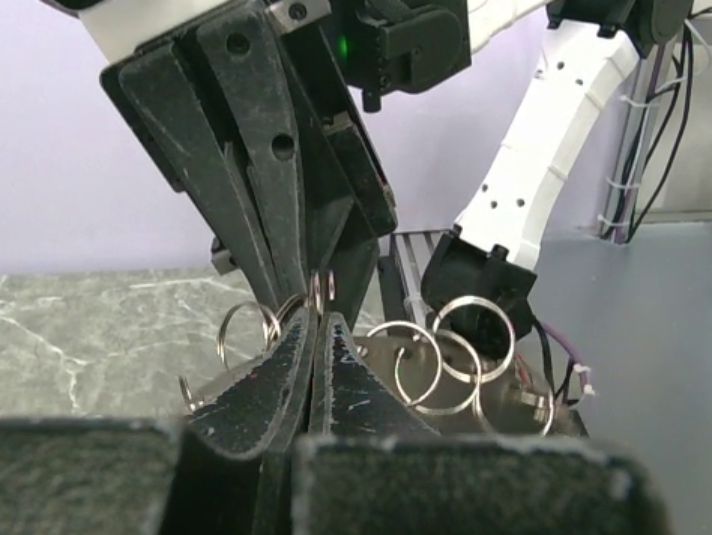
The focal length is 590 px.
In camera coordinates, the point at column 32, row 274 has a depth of 754 millimetres.
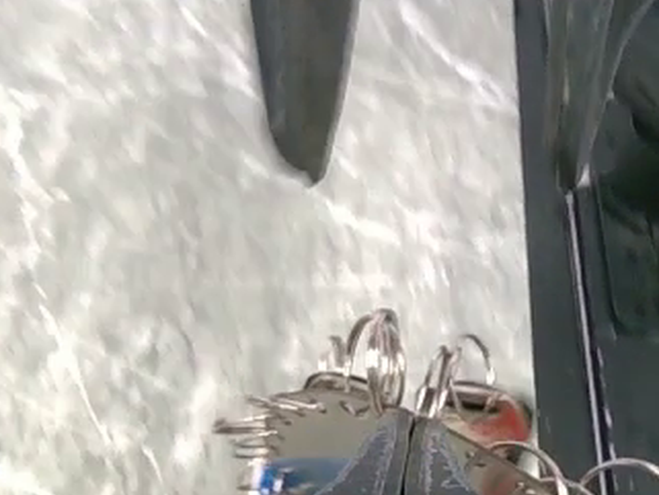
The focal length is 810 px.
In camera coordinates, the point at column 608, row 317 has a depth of 438 millimetres.
